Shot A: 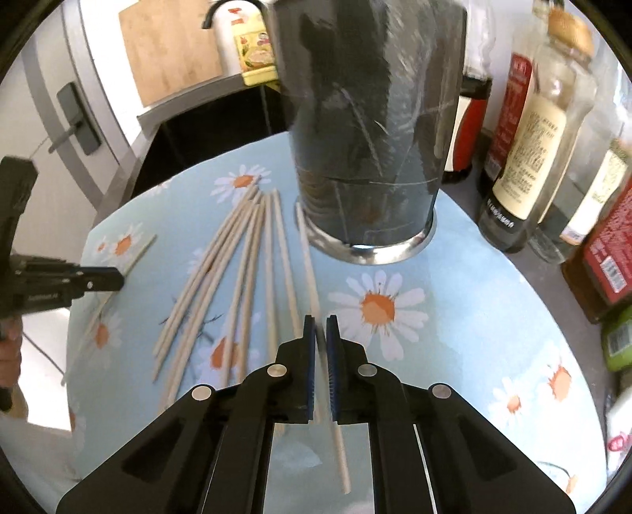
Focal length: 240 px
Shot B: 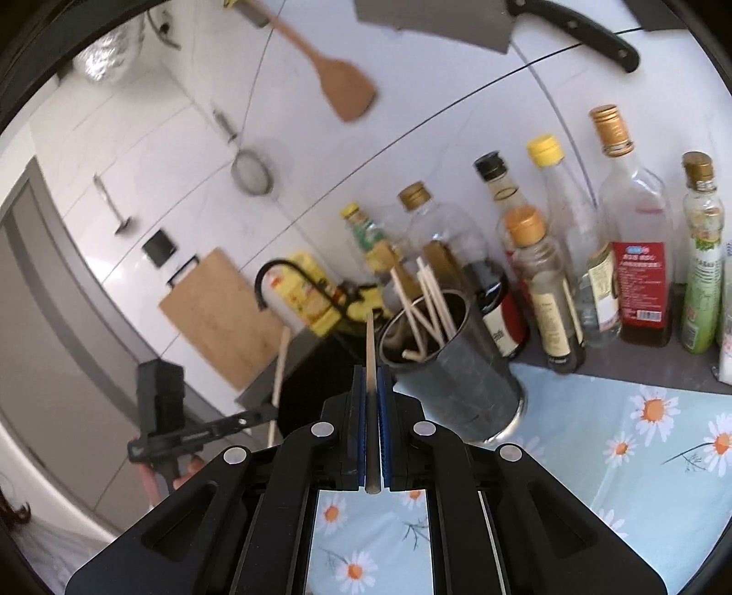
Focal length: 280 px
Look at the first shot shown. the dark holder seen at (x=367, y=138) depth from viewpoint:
4 inches
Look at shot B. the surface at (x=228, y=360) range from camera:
30 inches
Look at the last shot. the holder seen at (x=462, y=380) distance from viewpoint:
9 inches
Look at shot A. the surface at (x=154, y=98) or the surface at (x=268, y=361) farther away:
the surface at (x=154, y=98)
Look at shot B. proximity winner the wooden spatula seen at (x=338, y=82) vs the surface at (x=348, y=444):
the surface at (x=348, y=444)
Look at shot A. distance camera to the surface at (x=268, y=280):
6 inches
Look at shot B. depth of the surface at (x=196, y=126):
26 inches
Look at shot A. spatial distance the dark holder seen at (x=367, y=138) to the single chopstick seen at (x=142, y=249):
9 inches
